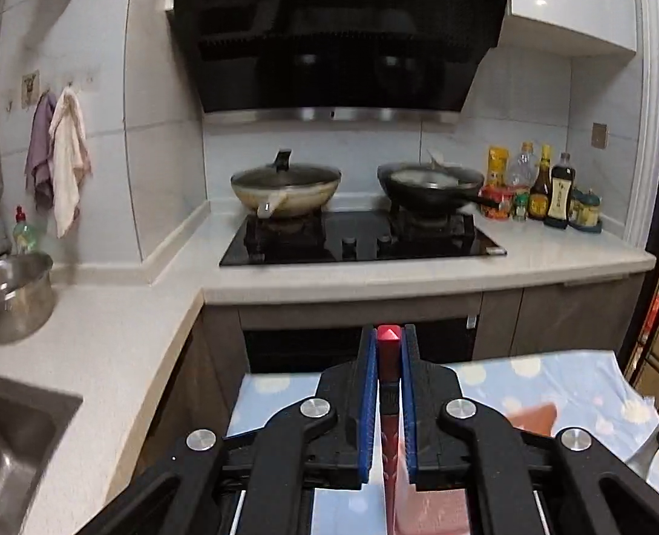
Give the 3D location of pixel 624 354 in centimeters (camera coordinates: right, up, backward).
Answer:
(106.1, -35.1, -102.6)

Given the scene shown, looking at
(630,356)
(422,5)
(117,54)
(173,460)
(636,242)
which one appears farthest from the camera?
(630,356)

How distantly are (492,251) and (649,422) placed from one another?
626 mm

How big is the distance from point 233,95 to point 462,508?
3.975 ft

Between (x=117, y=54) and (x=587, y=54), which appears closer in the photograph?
(x=117, y=54)

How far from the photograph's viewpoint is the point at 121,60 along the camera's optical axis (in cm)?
61.3

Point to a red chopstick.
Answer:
(389, 457)

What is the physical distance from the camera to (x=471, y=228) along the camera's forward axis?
103.4 cm

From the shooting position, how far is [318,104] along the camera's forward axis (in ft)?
3.74

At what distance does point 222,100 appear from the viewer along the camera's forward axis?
1.11 meters

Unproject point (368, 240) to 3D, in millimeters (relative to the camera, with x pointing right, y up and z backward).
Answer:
(112, 78, -1058)

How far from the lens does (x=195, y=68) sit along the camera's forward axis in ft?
3.27

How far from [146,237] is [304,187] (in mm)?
425

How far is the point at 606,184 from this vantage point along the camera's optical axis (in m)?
1.06

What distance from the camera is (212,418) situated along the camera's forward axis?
846mm

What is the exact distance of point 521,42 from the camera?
1.03 metres

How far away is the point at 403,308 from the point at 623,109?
1035mm

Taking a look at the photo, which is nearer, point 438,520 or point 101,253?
point 438,520
